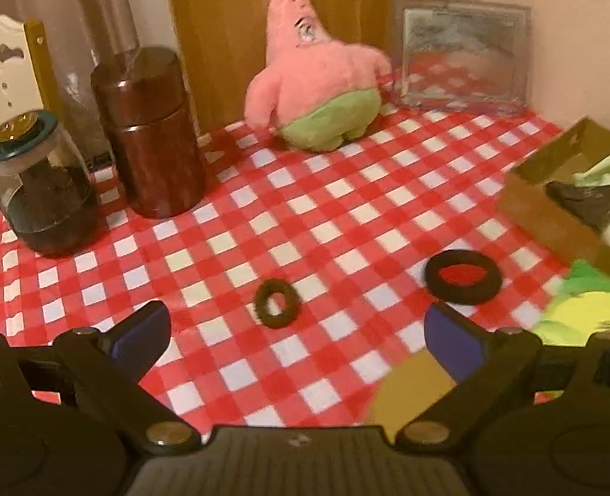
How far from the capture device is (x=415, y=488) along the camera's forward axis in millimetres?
51

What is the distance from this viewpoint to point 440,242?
48.3cm

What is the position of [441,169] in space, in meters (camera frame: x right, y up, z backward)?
(0.183, 0.102, -0.563)

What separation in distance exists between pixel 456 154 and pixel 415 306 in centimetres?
26.2

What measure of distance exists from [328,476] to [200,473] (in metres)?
0.017

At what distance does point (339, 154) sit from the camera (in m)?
0.599

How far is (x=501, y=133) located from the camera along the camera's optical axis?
61.1 centimetres

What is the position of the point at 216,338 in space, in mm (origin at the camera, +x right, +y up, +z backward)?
(-86, -90, -424)

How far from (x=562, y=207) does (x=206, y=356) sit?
393 millimetres

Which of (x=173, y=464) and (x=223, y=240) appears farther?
(x=223, y=240)

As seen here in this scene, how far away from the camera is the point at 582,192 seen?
17.48 inches

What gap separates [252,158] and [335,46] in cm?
19.5

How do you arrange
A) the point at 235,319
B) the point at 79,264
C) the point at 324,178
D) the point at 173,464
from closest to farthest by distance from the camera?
1. the point at 173,464
2. the point at 235,319
3. the point at 79,264
4. the point at 324,178

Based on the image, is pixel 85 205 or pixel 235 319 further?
pixel 85 205

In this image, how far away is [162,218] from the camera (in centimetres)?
54.2

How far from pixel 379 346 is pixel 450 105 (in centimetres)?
42.8

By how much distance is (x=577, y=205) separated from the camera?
1.384 feet

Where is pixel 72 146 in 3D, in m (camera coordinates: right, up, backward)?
(-0.289, 0.120, -0.479)

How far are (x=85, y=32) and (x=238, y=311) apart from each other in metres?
1.178

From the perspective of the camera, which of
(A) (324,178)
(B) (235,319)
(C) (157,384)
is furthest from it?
(A) (324,178)

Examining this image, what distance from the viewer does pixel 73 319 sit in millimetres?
438

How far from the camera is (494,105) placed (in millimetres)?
630

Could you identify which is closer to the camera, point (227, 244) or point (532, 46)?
point (227, 244)
